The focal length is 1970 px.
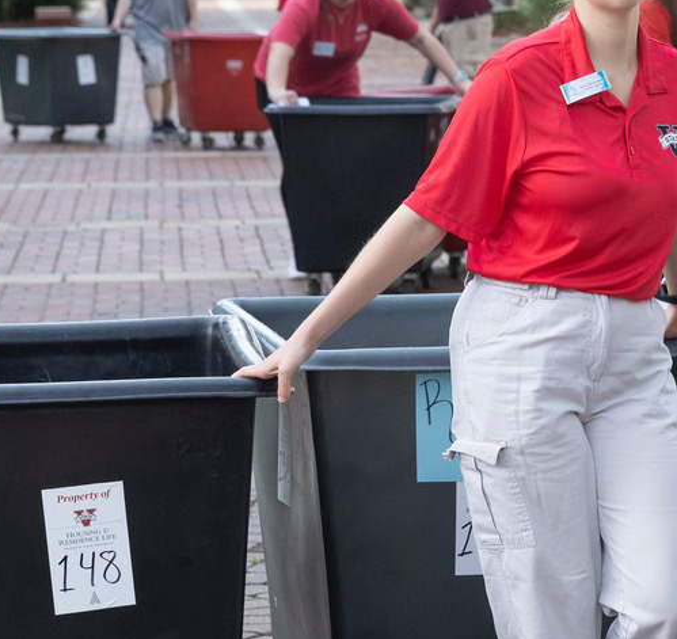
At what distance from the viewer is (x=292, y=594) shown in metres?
4.27

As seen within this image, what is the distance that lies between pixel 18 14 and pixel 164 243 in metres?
29.3

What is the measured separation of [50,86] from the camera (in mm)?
18512

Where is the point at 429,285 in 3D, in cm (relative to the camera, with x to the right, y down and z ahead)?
(49, -18, 1059)

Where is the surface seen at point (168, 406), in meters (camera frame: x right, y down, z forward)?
(-0.31, 0.16, 3.61)

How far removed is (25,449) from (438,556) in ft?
2.86

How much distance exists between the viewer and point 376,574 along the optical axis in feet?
12.9

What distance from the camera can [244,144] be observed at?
1833cm

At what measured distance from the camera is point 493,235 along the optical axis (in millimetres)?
3513

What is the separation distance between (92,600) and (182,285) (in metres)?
6.83

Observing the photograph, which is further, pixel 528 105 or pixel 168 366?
pixel 168 366

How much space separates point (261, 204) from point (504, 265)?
34.4 ft

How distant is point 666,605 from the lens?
345 centimetres

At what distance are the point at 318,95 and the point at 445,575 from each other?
612 cm

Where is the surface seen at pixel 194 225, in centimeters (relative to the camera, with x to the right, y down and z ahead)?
(-92, -60, 1279)

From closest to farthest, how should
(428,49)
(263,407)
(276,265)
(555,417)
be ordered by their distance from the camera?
(555,417)
(263,407)
(428,49)
(276,265)

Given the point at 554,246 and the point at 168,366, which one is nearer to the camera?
the point at 554,246

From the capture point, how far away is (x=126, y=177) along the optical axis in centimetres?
1585

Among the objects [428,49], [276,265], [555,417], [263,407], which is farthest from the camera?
[276,265]

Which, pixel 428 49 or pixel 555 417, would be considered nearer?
pixel 555 417

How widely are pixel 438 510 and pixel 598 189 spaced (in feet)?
2.65

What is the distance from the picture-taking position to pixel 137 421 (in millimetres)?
3611

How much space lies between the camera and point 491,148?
3.43 meters
